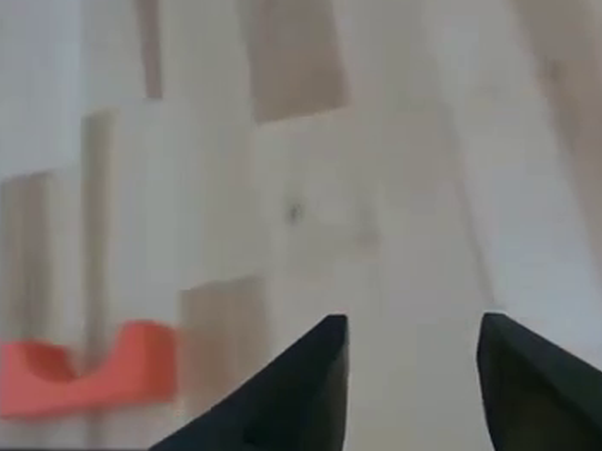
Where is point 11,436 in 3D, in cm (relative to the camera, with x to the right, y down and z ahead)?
(-11.9, 8.7, 24.1)

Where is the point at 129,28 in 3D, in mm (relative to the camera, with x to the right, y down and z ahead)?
(-89, -103, 306)

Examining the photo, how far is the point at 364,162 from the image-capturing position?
252 mm

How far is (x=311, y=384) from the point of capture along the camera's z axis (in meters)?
0.075

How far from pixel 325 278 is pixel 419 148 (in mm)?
73

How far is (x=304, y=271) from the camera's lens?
23.9 centimetres

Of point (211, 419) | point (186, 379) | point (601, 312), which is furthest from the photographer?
point (186, 379)

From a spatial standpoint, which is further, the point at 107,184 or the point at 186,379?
the point at 107,184

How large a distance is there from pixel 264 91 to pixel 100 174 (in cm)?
8.8

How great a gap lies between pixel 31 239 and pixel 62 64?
9.6 centimetres

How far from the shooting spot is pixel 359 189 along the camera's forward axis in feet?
0.812

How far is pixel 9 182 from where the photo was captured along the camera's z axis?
0.940ft

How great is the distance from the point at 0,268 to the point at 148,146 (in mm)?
87

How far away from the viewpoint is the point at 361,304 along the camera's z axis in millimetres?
229

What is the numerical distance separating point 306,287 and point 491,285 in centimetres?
7.7

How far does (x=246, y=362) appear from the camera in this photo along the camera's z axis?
231 millimetres

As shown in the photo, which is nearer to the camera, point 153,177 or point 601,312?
point 601,312

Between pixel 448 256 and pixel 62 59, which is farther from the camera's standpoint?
pixel 62 59

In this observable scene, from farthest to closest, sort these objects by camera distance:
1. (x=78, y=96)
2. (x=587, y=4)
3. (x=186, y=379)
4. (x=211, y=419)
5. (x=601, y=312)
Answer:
(x=78, y=96) > (x=587, y=4) > (x=186, y=379) > (x=601, y=312) > (x=211, y=419)

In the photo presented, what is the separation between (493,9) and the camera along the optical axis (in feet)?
0.875

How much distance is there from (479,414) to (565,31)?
0.181 meters

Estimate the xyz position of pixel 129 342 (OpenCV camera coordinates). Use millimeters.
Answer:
(-63, 43, 212)

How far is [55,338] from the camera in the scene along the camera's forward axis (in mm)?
252
